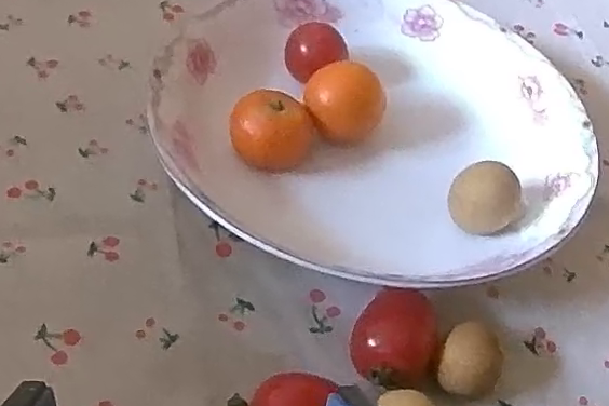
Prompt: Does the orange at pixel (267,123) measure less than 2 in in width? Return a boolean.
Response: true

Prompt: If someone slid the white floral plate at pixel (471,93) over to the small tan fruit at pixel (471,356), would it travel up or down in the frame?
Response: down

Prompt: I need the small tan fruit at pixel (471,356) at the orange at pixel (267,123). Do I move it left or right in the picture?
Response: left

